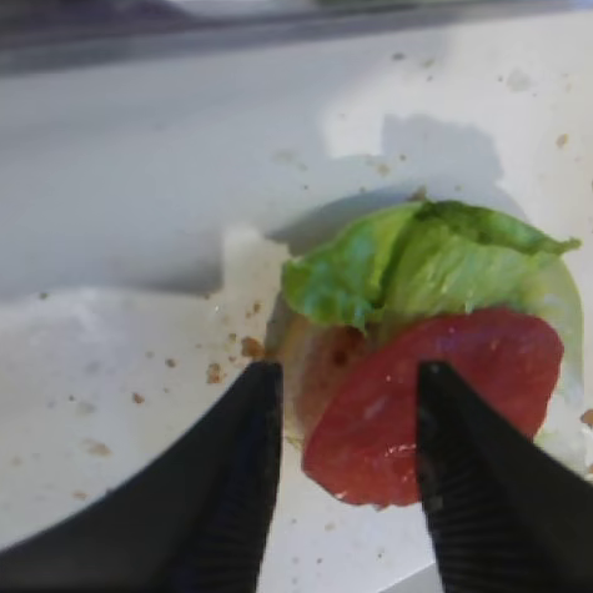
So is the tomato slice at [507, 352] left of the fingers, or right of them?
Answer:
Right.
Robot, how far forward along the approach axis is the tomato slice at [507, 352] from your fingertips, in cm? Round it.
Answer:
About 4cm.
